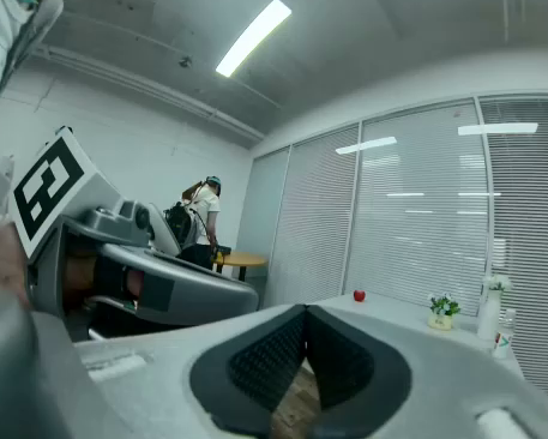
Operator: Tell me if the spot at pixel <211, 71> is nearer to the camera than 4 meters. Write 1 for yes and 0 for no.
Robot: 1
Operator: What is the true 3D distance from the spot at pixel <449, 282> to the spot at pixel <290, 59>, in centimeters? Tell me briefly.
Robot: From the spot at pixel <449, 282> to the spot at pixel <290, 59> it is 339.9 centimeters.
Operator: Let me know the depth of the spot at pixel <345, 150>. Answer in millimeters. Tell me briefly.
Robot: The distance between the lens and the spot at pixel <345, 150> is 1759 millimeters.
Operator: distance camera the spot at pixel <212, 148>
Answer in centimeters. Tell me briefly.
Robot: The spot at pixel <212, 148> is at a depth of 315.7 centimeters.
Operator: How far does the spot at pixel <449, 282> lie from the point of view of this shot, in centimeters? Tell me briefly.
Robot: In camera coordinates, the spot at pixel <449, 282> has a depth of 84.9 centimeters.
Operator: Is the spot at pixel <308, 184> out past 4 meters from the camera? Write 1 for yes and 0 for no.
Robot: 0
